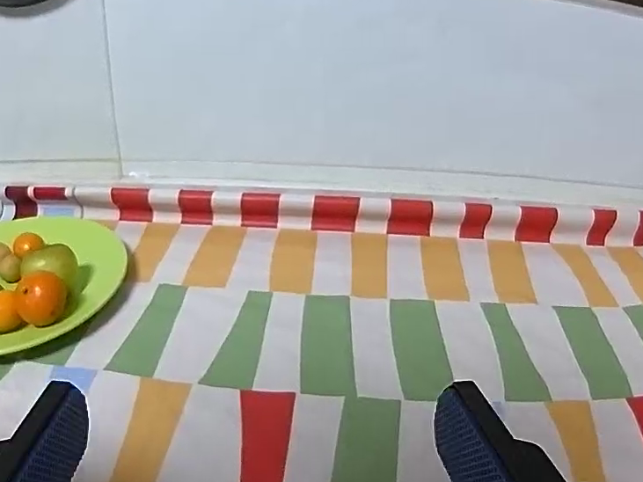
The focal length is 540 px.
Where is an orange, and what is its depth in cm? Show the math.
Pixel: (40, 292)
Edges: (36, 271), (48, 325)
Apparent size = sqrt((48 - 36)^2 + (325 - 271)^2) = 55 px
Physical size ≈ 4.1 cm
Distance = focal length * physical size / apparent size = 540 * 4.1 / 55 = 40.3 cm
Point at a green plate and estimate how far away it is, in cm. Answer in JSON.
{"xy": [99, 252], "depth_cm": 49.0}
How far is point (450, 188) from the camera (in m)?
0.530
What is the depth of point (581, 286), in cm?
44.8
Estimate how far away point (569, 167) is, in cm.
50.3
